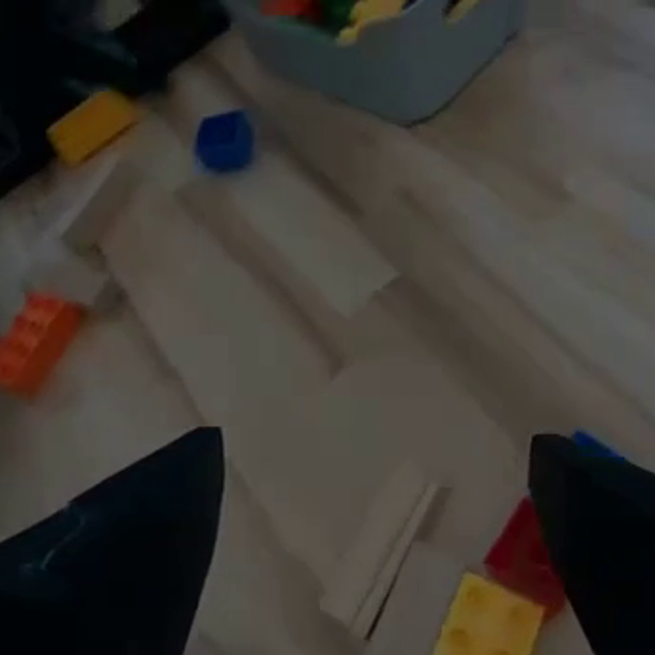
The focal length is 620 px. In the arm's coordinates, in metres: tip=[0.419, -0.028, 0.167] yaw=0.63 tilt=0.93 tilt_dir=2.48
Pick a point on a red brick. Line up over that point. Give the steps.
Red brick: at (526, 553)
Going straight down, the gripper lands at: (495, 587)
Error right in the picture ≈ 0.014 m
Error up in the picture ≈ 0.012 m
Picture right, in the arm's axes = (cos(yaw), sin(yaw)) = (cos(0.63), sin(0.63)) = (0.808, 0.589)
Picture up, in the arm's axes = (-sin(yaw), cos(yaw)) = (-0.589, 0.808)
Move = error right × picture right + error up × picture up = 0.014 × (0.808, 0.589) + 0.012 × (-0.589, 0.808) = (0.004, 0.018) m
Goal = tip + move = (0.419, -0.028) + (0.004, 0.018) = (0.423, -0.010) m
Distance to move = √(0.004² + 0.018²) = 0.018 m
Lined up before moving (within 0.02 m)? 0.018 < 0.02, so yes
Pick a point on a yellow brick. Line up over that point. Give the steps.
Yellow brick: at (484, 631)
Going straight down, the gripper lands at: (495, 587)
Error right in the picture ≈ -0.006 m
Error up in the picture ≈ -0.015 m
Picture right, in the arm's axes = (cos(yaw), sin(yaw)) = (cos(0.63), sin(0.63)) = (0.808, 0.589)
Picture up, in the arm's axes = (-sin(yaw), cos(yaw)) = (-0.589, 0.808)
Move = error right × picture right + error up × picture up = -0.006 × (0.808, 0.589) + (-0.015) × (-0.589, 0.808) = (0.004, -0.016) m
Goal = tip + move = (0.419, -0.028) + (0.004, -0.016) = (0.423, -0.044) m
Distance to move = √(0.004² + (-0.016)²) = 0.016 m
Lined up before moving (within 0.02 m)? 0.016 < 0.02, so yes
